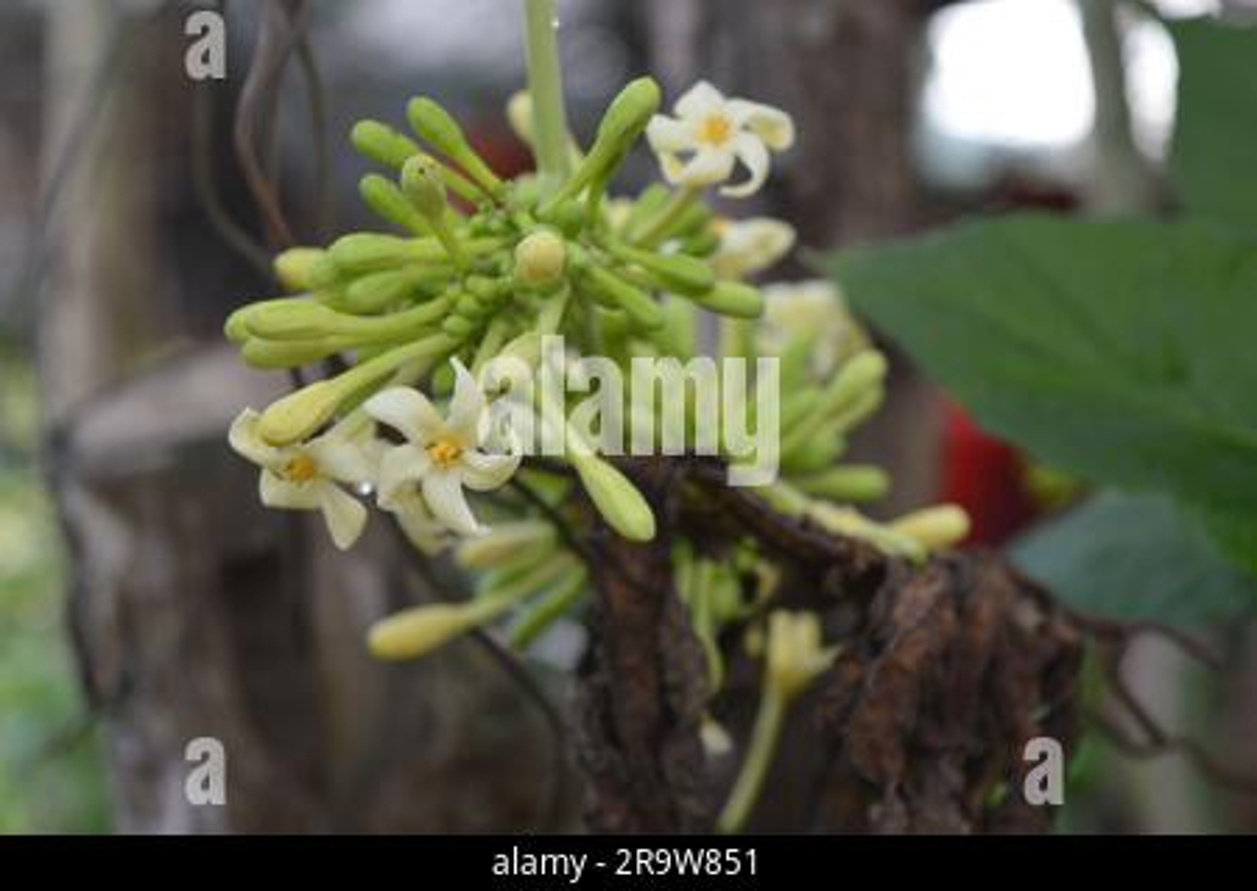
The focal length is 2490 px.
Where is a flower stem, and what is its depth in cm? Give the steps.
Pixel: (755, 761)
Opposite edges: (727, 833), (777, 691)
Size in the image = √((777 - 727)² + (833 - 691)²) = 151 px
True size ≈ 3.5 cm
Distance = focal length · true size / size in the image = 2490 · 3.5 / 151 = 57.7 cm
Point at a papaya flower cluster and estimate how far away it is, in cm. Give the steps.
Pixel: (601, 303)
Opposite edges: (277, 275), (965, 520)
Size in the image = √((965 - 277)² + (520 - 275)²) = 730 px
True size ≈ 14.4 cm
Distance = focal length · true size / size in the image = 2490 · 14.4 / 730 = 49.1 cm
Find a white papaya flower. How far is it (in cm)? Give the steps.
Pixel: (439, 453)
Opposite edges: (417, 392), (465, 534)
Size in the image = √((465 - 417)² + (534 - 392)²) = 150 px
True size ≈ 2.8 cm
Distance = focal length · true size / size in the image = 2490 · 2.8 / 150 = 46.5 cm
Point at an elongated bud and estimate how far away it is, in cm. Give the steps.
Pixel: (613, 138)
Opposite edges: (543, 213), (655, 82)
Size in the image = √((655 - 543)² + (213 - 82)²) = 172 px
True size ≈ 3.3 cm
Distance = focal length · true size / size in the image = 2490 · 3.3 / 172 = 47.8 cm
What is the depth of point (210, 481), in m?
0.75
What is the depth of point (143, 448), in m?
0.74
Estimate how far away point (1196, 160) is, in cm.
65.3
